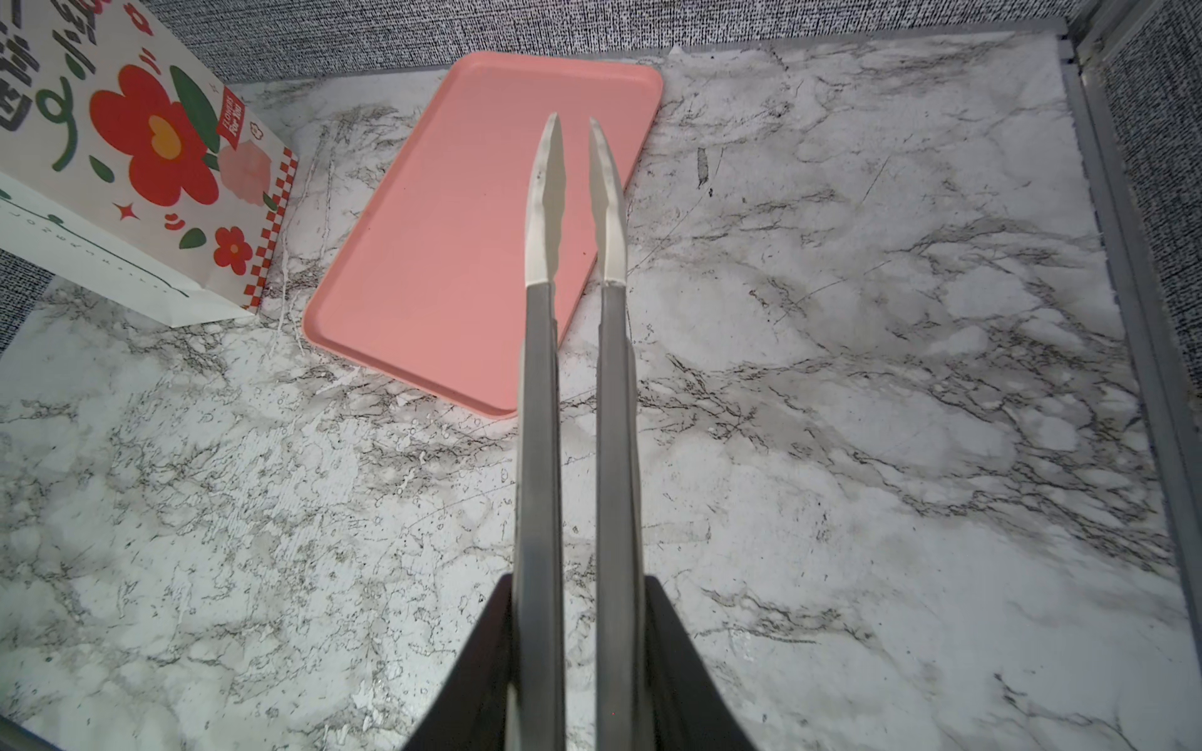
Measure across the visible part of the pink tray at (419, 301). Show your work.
Actual size: about 38.0 cm
Edge pixels: (409, 383), (546, 58)
Size in pixels = sqrt((546 - 409)^2 + (383 - 58)^2) = 353 px
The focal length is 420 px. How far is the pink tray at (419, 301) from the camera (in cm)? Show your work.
Depth = focal length * actual size / size in pixels = 420 * 38.0 / 353 = 45.2 cm
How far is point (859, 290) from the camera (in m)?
0.33
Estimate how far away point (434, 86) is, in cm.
53.1
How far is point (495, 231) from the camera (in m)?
0.42
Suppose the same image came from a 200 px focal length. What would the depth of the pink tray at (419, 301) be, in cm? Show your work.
Depth = focal length * actual size / size in pixels = 200 * 38.0 / 353 = 21.5 cm
